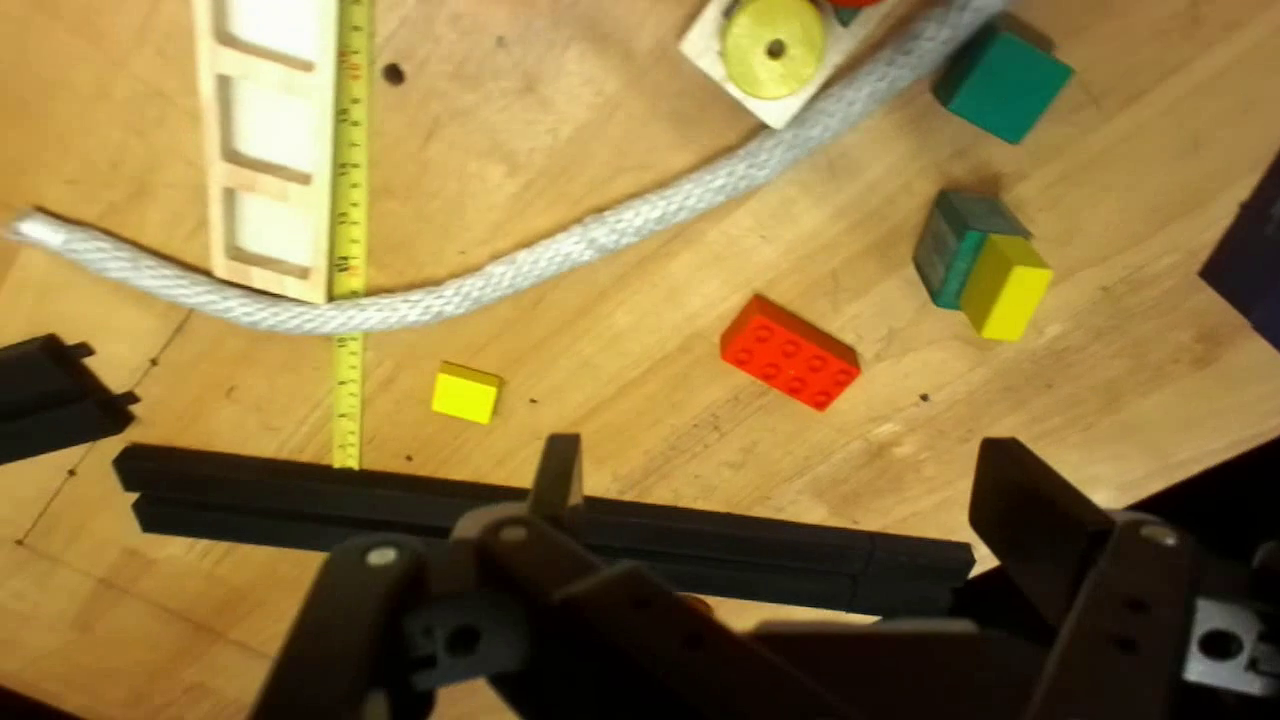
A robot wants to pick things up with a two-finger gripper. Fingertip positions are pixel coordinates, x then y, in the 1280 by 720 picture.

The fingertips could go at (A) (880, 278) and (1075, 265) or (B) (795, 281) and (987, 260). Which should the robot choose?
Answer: A

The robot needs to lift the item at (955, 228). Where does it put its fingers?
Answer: [[944, 338], [1015, 187]]

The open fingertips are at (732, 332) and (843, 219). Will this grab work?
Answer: No

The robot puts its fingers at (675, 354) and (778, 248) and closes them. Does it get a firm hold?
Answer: No

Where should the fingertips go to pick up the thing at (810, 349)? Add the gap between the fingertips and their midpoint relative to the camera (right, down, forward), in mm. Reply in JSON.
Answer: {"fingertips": [[753, 403], [834, 284]], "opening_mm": 81, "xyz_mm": [75, -8, 373]}

